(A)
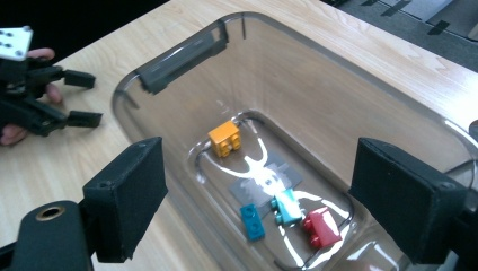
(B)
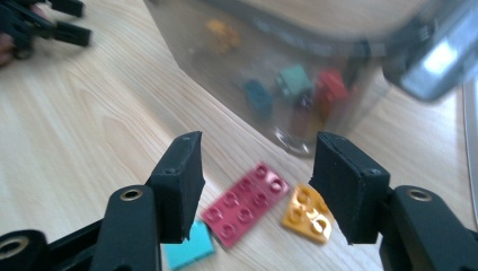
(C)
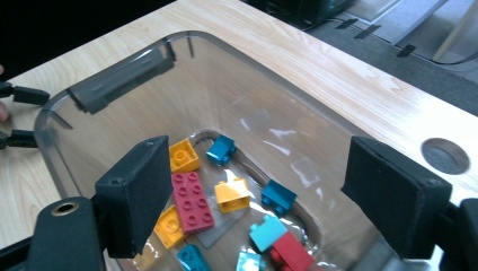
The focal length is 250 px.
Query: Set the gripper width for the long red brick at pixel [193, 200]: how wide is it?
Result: 3.0 centimetres
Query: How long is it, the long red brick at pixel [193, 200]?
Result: 6.4 centimetres
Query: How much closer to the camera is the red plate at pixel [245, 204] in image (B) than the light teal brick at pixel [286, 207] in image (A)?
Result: 6.6 centimetres
